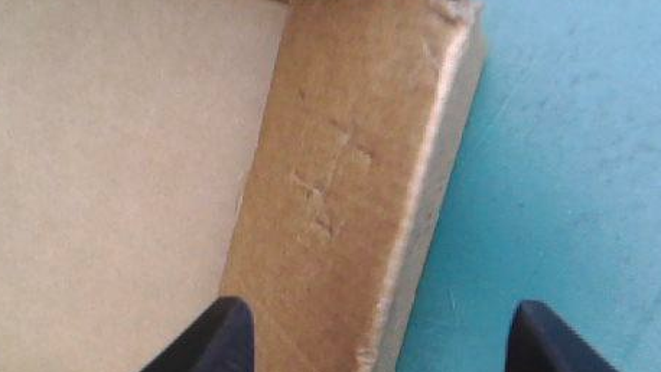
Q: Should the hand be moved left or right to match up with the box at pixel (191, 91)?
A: left
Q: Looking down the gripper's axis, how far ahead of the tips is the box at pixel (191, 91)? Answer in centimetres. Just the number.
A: 16.0
